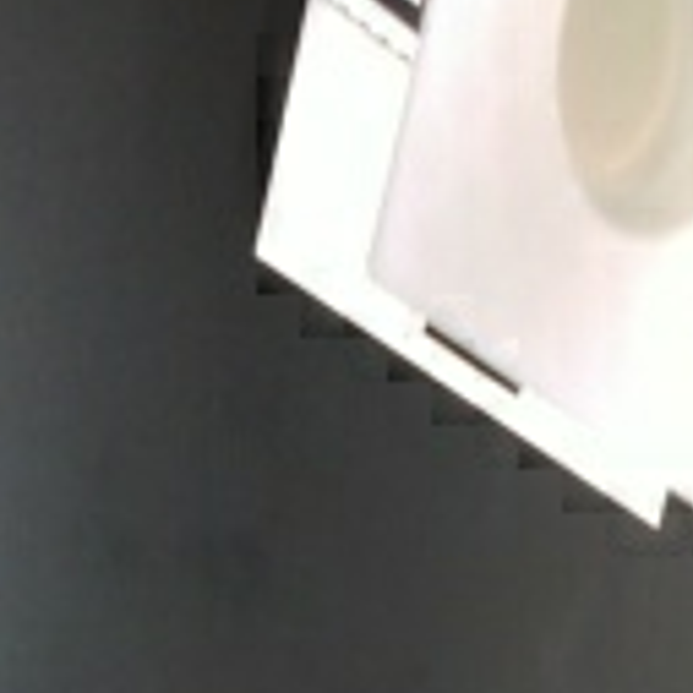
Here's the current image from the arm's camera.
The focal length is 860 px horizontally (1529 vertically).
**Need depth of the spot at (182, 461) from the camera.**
18 centimetres.

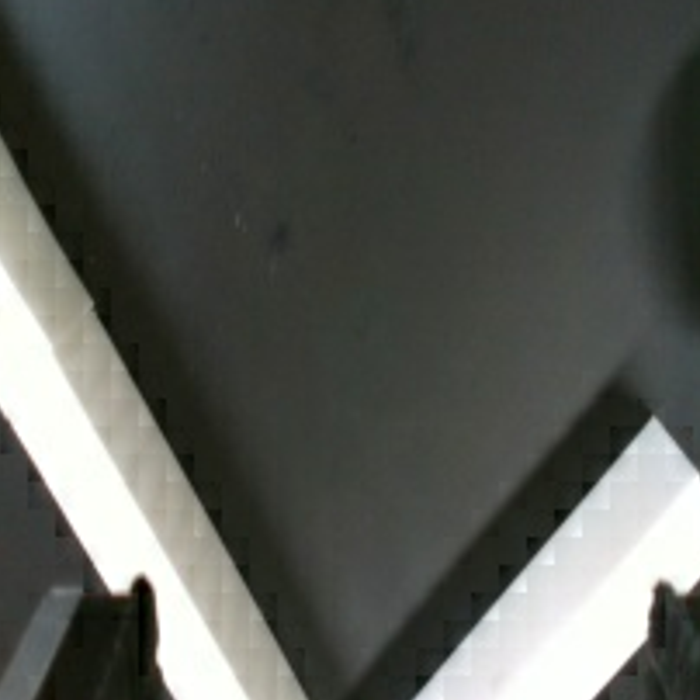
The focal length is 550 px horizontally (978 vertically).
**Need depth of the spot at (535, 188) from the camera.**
19 centimetres.

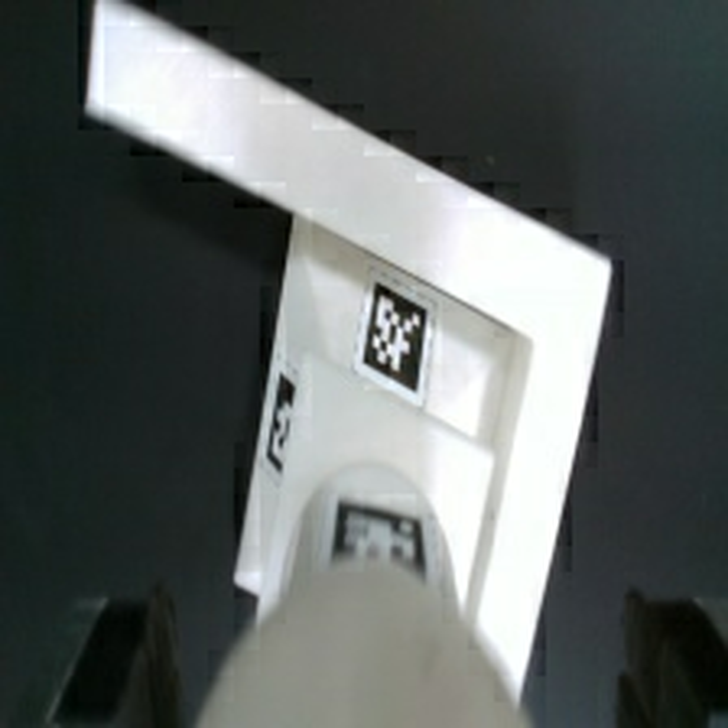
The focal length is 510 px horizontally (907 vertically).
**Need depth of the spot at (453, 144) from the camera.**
19 centimetres.

